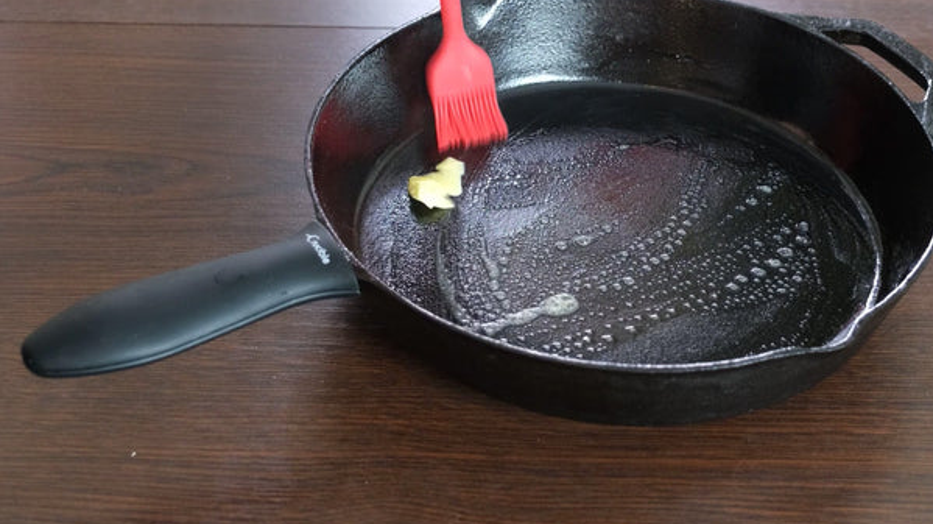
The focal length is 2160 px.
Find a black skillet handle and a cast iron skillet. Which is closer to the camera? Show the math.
Black skillet handle: at (189, 308), depth ≈ 86.9 cm
Cast iron skillet: at (595, 209), depth ≈ 103.8 cm
Depths: 86.9 < 103.8
Closer to the camera: black skillet handle
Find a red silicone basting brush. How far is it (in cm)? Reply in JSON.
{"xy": [461, 78], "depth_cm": 106.7}
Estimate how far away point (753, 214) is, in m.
1.04
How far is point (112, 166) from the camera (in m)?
1.06
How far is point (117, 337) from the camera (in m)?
0.86
